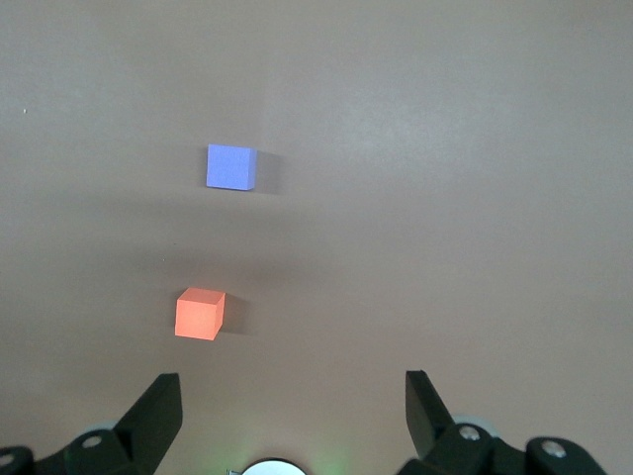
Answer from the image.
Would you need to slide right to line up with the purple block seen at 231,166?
No.
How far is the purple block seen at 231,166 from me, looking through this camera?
21.7 in.
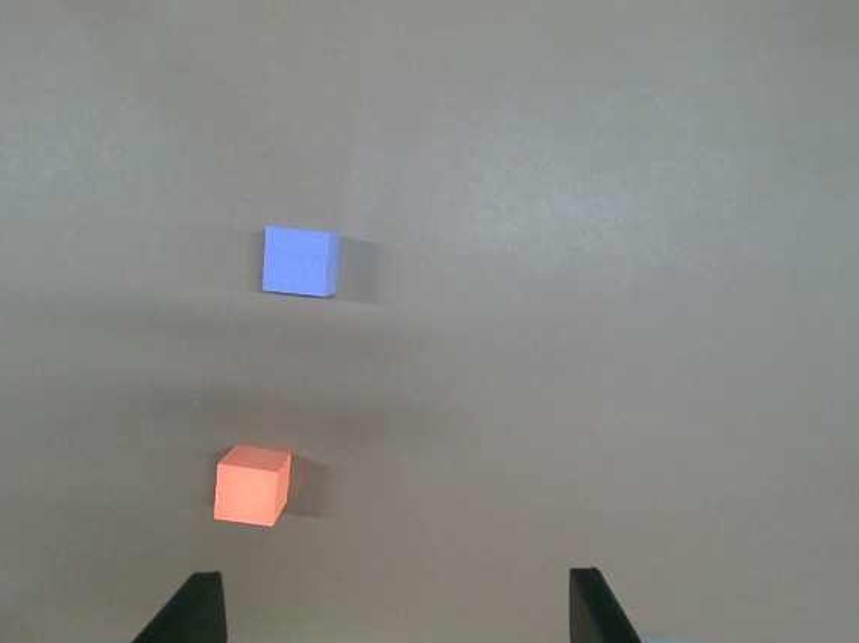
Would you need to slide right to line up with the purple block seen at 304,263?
No.
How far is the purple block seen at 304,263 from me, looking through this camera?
21.8 in.
